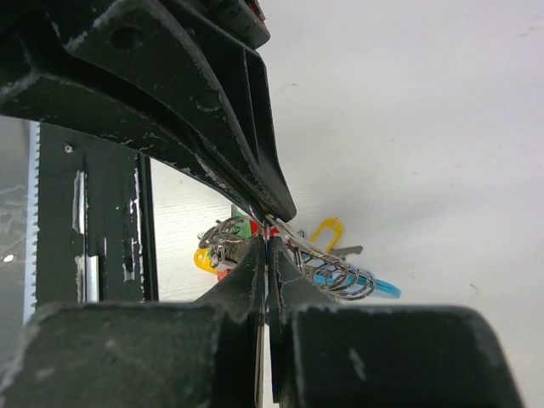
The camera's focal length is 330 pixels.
What's the depth of the surface at (85,101) in this frame?
About 8.7 cm.
Hey, which is nearer the camera, the surface at (382,48) or the surface at (454,206)?
The surface at (454,206).
I'd like the distance from the camera to the surface at (64,26).
About 6.9 cm.
20 cm: is the surface at (494,82) farther than that from the camera?
Yes.
Which is more close to camera, the surface at (461,149) or the surface at (177,310)?
The surface at (177,310).
